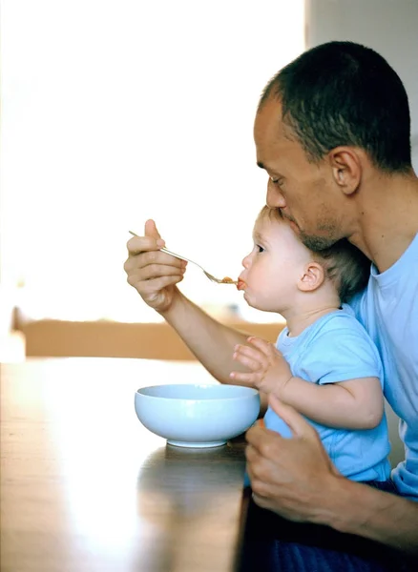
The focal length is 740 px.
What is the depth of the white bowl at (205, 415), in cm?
107.7
